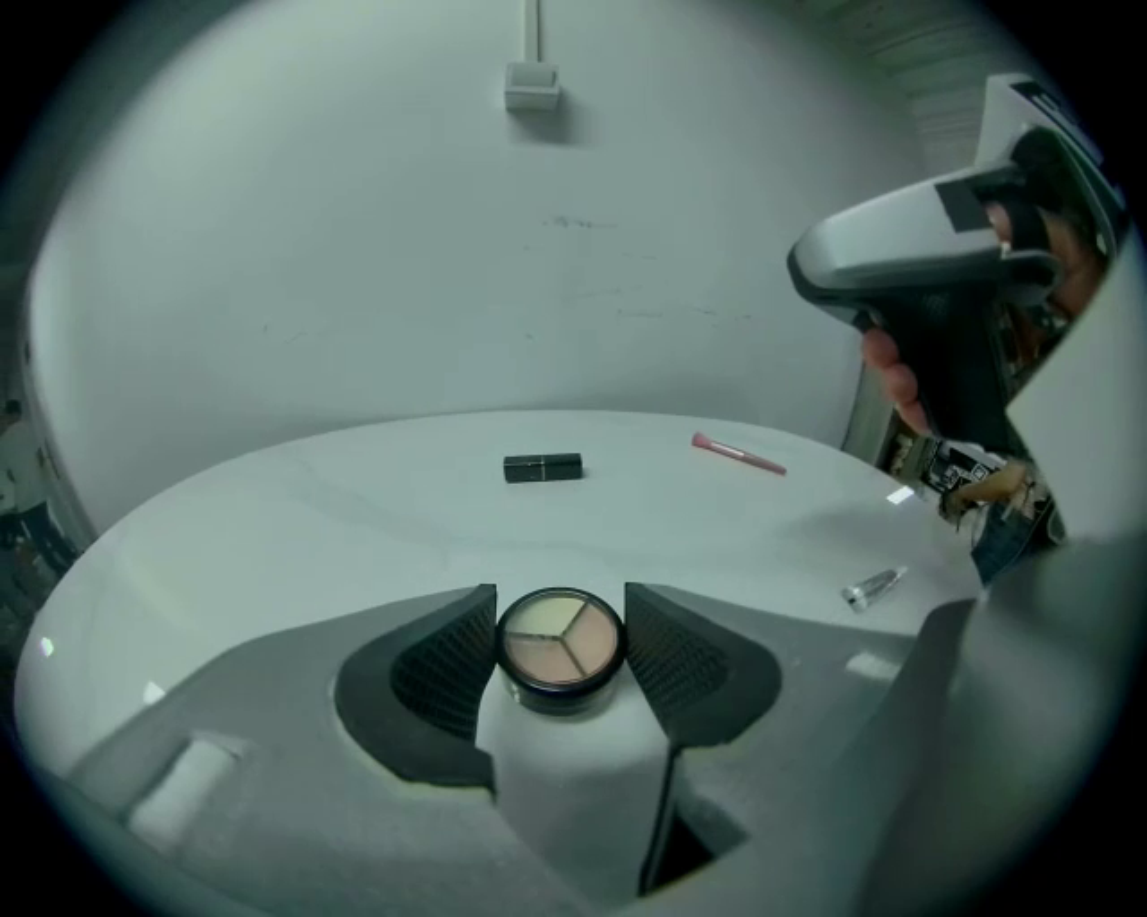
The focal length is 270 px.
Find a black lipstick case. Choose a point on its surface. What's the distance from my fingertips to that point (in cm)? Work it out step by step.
Where the fingertips would meet: at (588, 578), depth ≈ 11.0 cm
Black lipstick case: at (542, 468), depth ≈ 24.8 cm
Forward = object depth − fingertip depth = 24.8 − 11.0 = 13.8 cm
Right of the fingertips ≈ -3.3 cm
Down from the fingertips ≈ -4.1 cm
Straight-line distance = √(forward² + right² + down²) = √(13.8² + (-3.3)² + (-4.1)²) = 14.8 cm
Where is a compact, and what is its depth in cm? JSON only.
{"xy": [560, 643], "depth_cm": 8.8}
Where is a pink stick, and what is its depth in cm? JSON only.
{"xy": [739, 454], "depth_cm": 29.2}
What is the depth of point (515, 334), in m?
0.424
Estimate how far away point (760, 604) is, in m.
0.129
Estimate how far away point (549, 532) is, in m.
0.194
